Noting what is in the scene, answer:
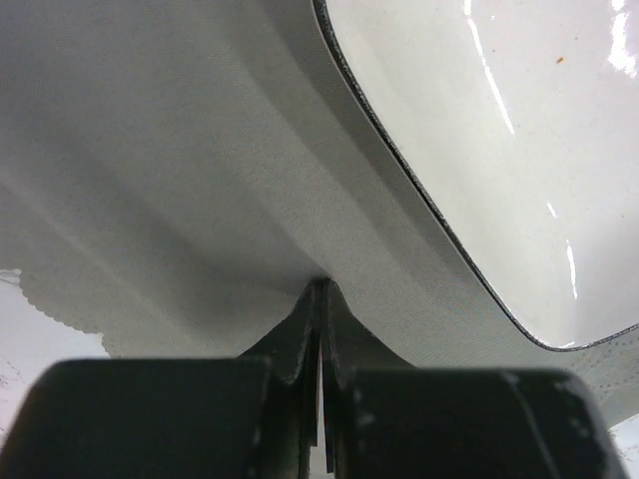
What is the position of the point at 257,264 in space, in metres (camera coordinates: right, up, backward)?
(-0.025, -0.009, -0.142)

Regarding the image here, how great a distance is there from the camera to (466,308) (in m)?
0.161

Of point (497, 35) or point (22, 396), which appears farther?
point (22, 396)

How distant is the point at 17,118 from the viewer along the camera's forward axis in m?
0.110

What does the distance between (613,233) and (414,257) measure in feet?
0.229

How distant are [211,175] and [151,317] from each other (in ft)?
0.212

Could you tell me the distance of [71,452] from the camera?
2.9 centimetres

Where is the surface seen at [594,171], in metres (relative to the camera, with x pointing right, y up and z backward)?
(0.086, 0.022, -0.124)

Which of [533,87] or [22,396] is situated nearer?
[533,87]

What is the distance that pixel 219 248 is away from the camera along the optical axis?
137 millimetres

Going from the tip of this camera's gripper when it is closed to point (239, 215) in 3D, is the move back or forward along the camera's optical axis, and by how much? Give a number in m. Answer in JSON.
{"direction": "back", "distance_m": 0.018}

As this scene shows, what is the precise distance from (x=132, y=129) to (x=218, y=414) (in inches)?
4.21

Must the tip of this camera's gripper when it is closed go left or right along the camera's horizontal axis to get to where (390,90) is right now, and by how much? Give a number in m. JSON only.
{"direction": "right", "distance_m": 0.020}

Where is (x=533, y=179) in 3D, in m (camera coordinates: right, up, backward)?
(0.067, 0.020, -0.124)

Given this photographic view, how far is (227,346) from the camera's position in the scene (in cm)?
16.0

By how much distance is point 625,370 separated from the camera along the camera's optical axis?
0.618 feet

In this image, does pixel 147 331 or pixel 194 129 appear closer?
pixel 194 129

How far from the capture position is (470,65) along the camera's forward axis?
0.352ft

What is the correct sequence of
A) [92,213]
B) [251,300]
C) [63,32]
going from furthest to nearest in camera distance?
[251,300] > [92,213] > [63,32]

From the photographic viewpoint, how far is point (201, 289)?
5.70 inches

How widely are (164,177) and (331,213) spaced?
0.055 meters

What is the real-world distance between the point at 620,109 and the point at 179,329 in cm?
16.7

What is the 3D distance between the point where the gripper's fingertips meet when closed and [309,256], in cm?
1.5

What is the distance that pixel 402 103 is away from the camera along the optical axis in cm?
11.3

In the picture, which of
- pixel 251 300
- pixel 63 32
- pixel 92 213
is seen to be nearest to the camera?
pixel 63 32

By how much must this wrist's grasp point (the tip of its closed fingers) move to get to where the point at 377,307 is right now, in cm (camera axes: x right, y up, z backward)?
(2.3, -0.8, -0.8)

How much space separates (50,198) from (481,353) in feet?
0.584
